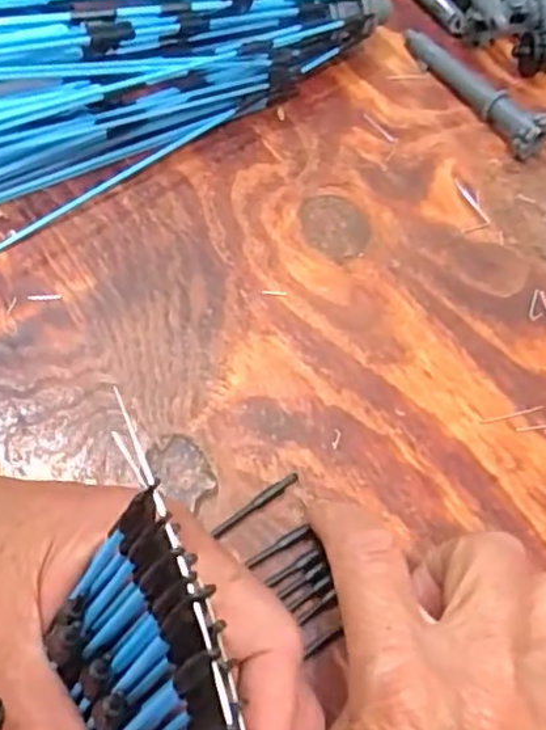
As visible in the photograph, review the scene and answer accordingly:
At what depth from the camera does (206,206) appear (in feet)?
1.163

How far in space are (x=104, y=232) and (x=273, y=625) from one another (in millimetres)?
199

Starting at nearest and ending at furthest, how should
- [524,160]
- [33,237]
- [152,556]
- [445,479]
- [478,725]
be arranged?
[152,556] → [478,725] → [445,479] → [33,237] → [524,160]

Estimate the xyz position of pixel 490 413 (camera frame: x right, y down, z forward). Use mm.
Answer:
(88, 20, 314)

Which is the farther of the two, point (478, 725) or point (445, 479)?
point (445, 479)

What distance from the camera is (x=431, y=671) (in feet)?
0.676

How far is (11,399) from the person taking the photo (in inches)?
11.79

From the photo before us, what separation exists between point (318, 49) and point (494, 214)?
0.120 m

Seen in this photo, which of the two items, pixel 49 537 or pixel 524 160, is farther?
pixel 524 160

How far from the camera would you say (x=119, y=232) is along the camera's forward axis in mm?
342

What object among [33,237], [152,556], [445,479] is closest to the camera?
[152,556]

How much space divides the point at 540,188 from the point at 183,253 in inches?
6.90

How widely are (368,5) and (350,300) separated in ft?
0.522

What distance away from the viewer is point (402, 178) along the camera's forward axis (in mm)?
369

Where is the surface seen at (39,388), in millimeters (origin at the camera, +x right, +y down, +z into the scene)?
(-95, 10, 303)

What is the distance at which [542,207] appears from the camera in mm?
366

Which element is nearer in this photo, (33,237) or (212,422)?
(212,422)

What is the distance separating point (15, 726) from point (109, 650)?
0.030 m

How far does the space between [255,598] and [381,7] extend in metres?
0.307

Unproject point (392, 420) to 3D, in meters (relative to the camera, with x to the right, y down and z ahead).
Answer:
(0.048, 0.022, 0.308)

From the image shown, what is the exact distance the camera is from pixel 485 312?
1.108 feet

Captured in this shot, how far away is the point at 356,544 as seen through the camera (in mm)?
233

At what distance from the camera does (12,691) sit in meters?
0.182
